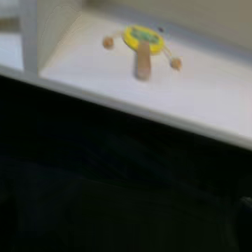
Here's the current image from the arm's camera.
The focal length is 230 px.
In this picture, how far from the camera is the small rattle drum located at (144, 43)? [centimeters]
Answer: 26.9 centimeters
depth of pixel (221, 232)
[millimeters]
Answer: 245 millimeters
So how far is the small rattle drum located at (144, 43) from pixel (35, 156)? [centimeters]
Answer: 17.7 centimeters
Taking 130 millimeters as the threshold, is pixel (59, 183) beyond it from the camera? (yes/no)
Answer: yes
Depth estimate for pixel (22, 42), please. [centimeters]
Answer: 17.9 centimeters
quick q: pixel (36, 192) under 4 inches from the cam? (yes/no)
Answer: no
